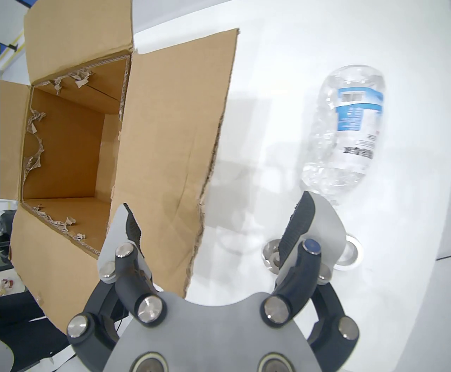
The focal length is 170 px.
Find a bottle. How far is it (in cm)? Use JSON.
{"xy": [346, 122], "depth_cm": 17.9}
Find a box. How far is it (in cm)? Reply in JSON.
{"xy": [108, 125], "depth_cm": 43.2}
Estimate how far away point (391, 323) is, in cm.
20.6
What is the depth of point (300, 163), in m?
0.256
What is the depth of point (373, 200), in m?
0.219
